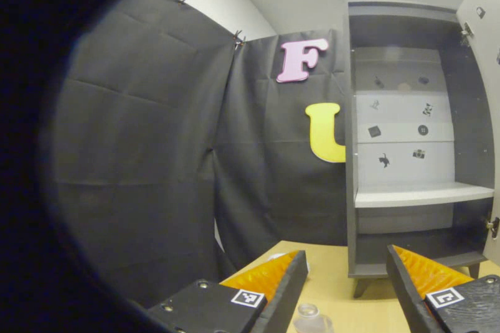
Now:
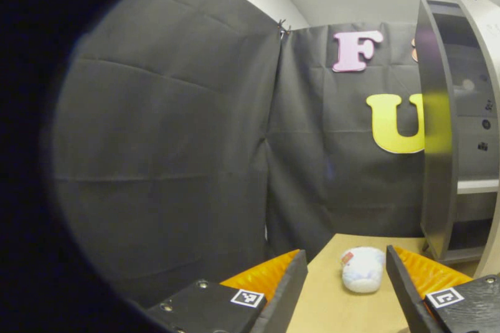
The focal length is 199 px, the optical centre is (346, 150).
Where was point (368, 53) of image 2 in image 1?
[312, 62]
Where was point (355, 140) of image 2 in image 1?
[294, 150]
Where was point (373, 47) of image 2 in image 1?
[317, 56]
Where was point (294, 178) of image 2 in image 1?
[239, 187]
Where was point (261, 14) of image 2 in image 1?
[217, 26]
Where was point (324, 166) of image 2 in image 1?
[265, 175]
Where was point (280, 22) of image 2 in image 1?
[236, 33]
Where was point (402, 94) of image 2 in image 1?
[341, 102]
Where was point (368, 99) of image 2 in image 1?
[308, 109]
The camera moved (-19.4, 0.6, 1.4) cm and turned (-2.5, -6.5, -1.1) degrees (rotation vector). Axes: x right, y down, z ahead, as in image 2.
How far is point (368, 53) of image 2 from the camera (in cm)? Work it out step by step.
Match in image 1: (312, 62)
Lens distortion: too large to triangulate
Depth by eye ≈ 100.6 cm
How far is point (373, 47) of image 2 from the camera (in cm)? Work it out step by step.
Match in image 1: (317, 56)
Lens distortion: too large to triangulate
Depth by eye ≈ 101.2 cm
